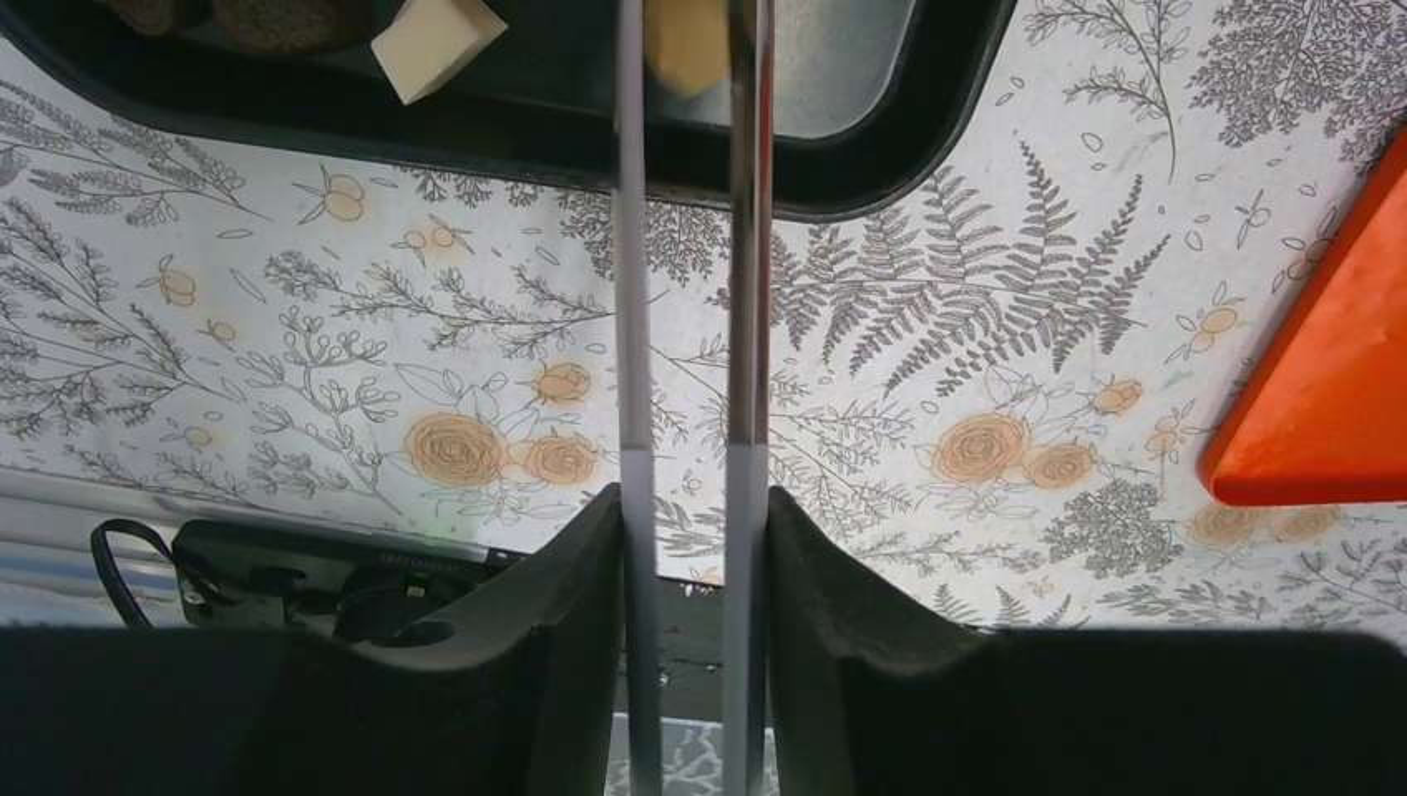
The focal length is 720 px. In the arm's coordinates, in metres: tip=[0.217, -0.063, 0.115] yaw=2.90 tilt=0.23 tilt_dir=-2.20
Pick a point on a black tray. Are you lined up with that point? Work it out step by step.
Black tray: pixel (881, 58)
Spot straight below the gripper: (696, 496)
Error right in the picture ≈ 0.061 m
Error up in the picture ≈ 0.062 m
Picture right, in the arm's axes = (cos(yaw), sin(yaw)) = (cos(2.90), sin(2.90)) = (-0.971, 0.239)
Picture up, in the arm's axes = (-sin(yaw), cos(yaw)) = (-0.239, -0.971)
Move = error right × picture right + error up × picture up = 0.061 × (-0.971, 0.239) + 0.062 × (-0.239, -0.971) = (-0.074, -0.046) m
Target = tip + move = (0.217, -0.063) + (-0.074, -0.046) = (0.143, -0.109) m
Distance to move = √((-0.074)² + (-0.046)²) = 0.087 m
Lined up (within 0.02 m)? 0.087 ≥ 0.02, so no
